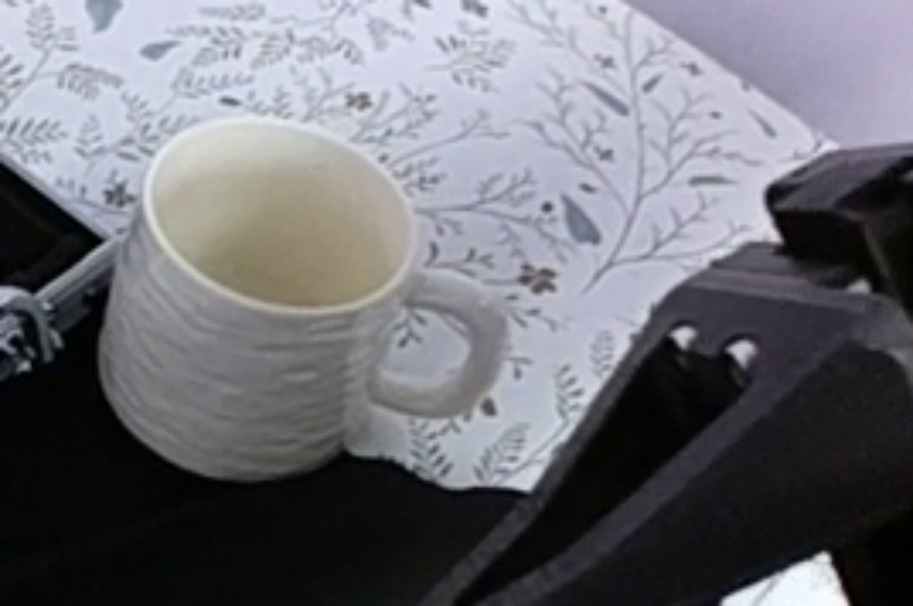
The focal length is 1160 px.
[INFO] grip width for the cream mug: 118 millimeters
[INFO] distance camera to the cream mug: 387 millimeters
